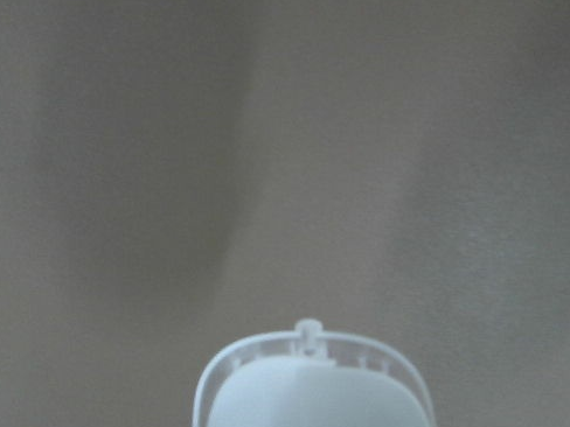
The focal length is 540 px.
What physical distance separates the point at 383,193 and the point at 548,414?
0.459 feet

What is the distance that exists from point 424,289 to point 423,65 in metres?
0.088

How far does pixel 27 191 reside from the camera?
186mm

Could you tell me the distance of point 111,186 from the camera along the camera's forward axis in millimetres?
187

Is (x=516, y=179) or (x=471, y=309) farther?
(x=471, y=309)

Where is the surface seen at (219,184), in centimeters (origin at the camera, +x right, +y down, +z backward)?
(-2.3, -1.0, -19.0)

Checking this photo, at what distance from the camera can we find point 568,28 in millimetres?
174

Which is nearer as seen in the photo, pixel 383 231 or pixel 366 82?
pixel 366 82

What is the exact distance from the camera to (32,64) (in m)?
0.167

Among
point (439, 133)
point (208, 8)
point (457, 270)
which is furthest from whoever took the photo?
point (457, 270)

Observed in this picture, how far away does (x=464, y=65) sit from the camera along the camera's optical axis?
17.6 cm

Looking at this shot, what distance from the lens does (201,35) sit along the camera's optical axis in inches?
6.57

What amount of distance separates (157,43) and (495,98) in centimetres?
11.2

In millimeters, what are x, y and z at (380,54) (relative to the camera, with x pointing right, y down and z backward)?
(30, -50, -173)

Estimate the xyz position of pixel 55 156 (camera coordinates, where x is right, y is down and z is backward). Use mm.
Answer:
(-77, -19, -181)

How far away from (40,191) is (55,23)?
57 mm

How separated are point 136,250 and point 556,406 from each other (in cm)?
19.7

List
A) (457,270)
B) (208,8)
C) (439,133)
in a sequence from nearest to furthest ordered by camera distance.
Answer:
1. (208,8)
2. (439,133)
3. (457,270)

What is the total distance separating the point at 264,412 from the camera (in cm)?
13.0

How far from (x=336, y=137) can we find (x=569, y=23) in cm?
8.0

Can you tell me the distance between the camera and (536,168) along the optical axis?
19.4 centimetres

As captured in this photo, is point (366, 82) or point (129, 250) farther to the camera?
point (129, 250)

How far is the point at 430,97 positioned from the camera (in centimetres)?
18.0
